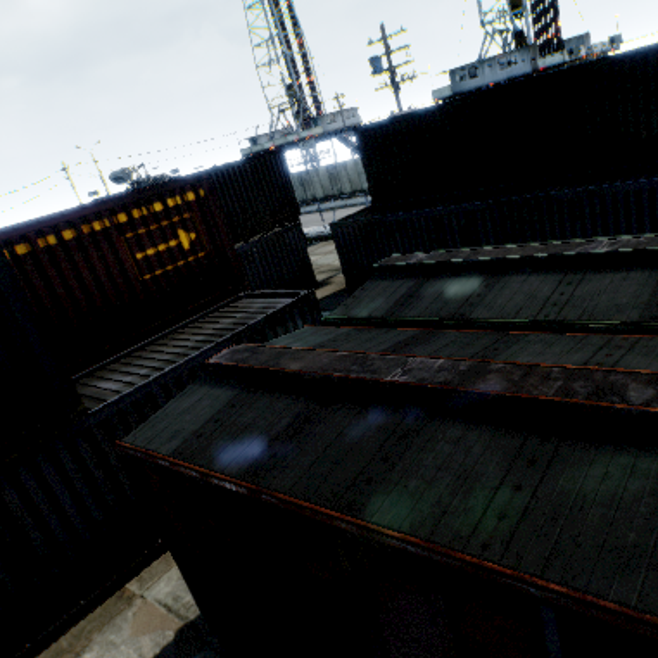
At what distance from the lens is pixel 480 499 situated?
11.9ft

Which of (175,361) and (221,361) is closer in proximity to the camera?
(221,361)

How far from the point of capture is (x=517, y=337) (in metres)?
5.93

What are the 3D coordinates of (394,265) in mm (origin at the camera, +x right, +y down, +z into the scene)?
(1084, -1021, 9085)

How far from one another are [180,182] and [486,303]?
8.65 metres

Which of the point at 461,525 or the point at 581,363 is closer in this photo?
the point at 461,525

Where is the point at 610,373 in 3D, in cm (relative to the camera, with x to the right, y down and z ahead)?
(216, 35, 408)

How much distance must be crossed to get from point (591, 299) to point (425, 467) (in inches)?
133

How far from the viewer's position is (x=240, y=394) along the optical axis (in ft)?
20.8

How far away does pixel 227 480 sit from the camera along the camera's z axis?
5025 mm

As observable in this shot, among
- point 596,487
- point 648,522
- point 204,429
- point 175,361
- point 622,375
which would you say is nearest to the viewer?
point 648,522

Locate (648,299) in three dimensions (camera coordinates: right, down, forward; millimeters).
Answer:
(3450, -305, 5768)

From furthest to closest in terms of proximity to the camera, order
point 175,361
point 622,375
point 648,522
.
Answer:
point 175,361 > point 622,375 > point 648,522

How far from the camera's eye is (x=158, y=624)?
8.49m

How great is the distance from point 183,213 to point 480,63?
126 feet

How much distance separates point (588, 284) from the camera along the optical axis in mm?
6524

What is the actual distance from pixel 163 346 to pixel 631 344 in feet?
31.6

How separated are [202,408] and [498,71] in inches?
1743

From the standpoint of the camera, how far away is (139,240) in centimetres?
1249

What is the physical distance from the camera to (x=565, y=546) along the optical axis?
10.1ft

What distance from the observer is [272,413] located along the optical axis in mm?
5695

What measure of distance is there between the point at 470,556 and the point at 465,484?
617mm

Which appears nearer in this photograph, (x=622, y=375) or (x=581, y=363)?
(x=622, y=375)
